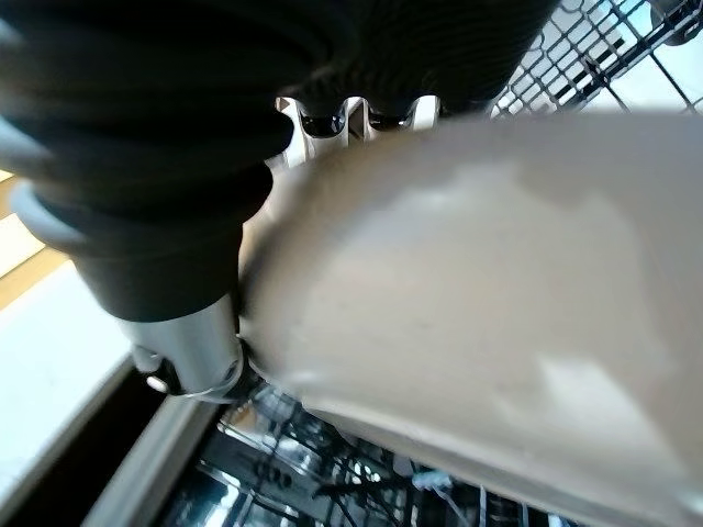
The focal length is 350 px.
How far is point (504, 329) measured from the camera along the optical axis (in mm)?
64

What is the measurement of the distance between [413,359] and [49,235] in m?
0.072

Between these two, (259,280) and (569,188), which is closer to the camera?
(569,188)

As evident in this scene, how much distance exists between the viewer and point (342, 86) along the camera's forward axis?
8.4 cm

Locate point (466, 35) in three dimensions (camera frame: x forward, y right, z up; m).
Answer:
(0.070, 0.026, 0.049)

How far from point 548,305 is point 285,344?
0.057m

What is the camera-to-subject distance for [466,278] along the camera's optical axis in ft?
0.223

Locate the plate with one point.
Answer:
(494, 298)

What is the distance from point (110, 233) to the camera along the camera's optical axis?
0.062 m

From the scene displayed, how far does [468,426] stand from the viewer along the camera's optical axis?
0.067 metres

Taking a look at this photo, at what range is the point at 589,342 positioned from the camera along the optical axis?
59mm

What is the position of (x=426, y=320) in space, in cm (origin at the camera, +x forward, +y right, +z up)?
(7.0, 1.9, -0.8)

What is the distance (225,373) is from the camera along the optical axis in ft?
0.336

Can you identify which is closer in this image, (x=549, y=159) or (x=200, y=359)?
(x=549, y=159)

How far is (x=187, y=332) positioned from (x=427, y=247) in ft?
0.207

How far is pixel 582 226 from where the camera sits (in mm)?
62
